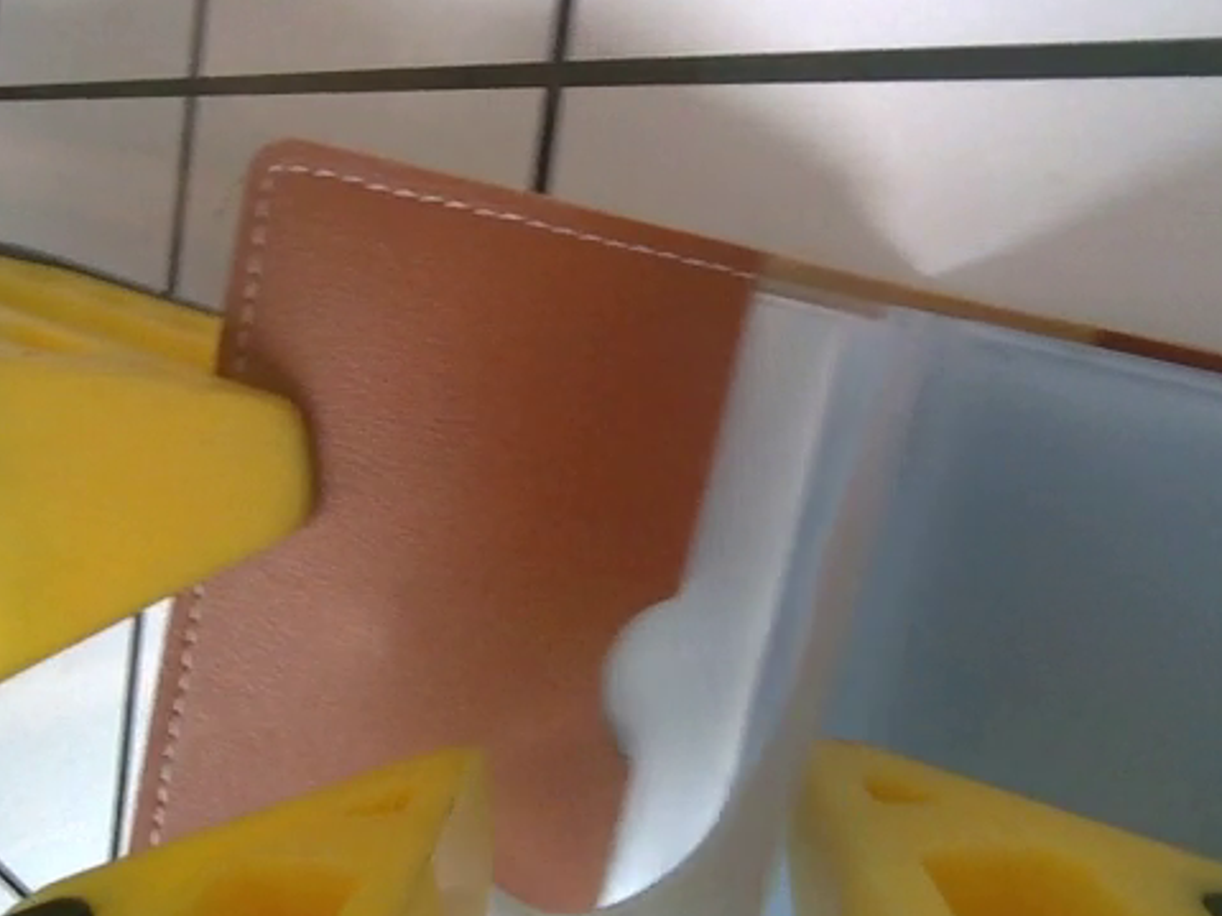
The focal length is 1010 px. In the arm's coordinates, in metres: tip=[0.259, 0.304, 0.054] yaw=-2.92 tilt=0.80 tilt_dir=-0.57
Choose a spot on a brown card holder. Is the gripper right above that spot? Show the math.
Brown card holder: at (506, 363)
Spot straight below the gripper: (736, 754)
Error right in the image ≈ -0.015 m
Error up in the image ≈ 0.042 m
Image right, in the arm's axes = (cos(yaw), sin(yaw)) = (cos(-2.92), sin(-2.92)) = (-0.976, -0.220)
Image up, in the arm's axes = (-sin(yaw), cos(yaw)) = (0.220, -0.976)
Move = error right × image right + error up × image up = -0.015 × (-0.976, -0.220) + 0.042 × (0.220, -0.976) = (0.024, -0.038) m
Target = tip + move = (0.259, 0.304) + (0.024, -0.038) = (0.283, 0.266) m
Distance to move = √(0.024² + (-0.038)²) = 0.045 m
Lined up (within 0.02 m)? 0.045 ≥ 0.02, so no
